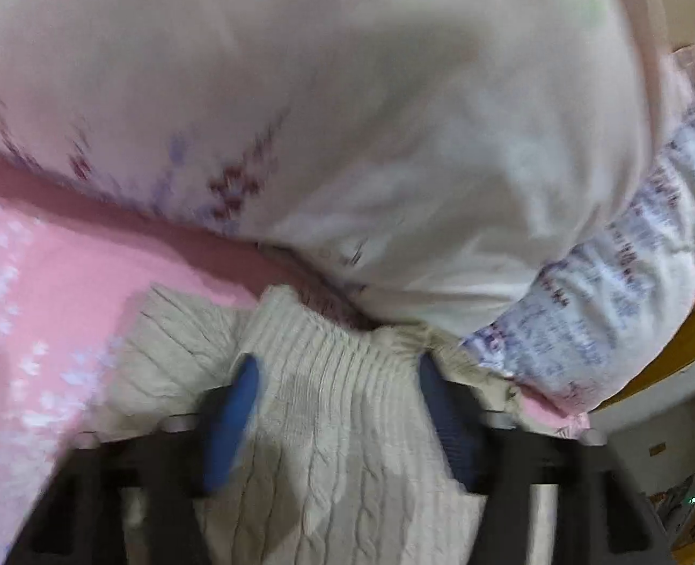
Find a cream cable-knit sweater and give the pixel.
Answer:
[342,440]

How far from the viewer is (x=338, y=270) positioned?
6.84 inches

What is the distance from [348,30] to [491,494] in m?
0.120

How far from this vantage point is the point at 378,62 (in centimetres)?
8.2

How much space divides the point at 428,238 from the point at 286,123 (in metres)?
0.080

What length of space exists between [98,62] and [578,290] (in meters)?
0.358

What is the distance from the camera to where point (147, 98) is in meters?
0.082

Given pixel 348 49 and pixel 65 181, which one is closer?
pixel 348 49

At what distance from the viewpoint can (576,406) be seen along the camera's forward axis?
1.303 feet

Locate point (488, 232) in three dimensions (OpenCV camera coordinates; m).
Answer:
(0.068, -0.024, 0.149)

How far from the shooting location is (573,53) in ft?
0.265

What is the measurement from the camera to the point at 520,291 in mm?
202

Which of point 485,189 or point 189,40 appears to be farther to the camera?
point 485,189

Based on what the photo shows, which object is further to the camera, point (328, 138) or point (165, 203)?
point (165, 203)

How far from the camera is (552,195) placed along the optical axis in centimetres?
13.3

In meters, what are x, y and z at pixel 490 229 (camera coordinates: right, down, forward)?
(0.068, -0.025, 0.146)

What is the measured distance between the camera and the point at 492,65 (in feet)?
0.269

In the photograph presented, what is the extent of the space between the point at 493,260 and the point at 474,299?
0.029 m
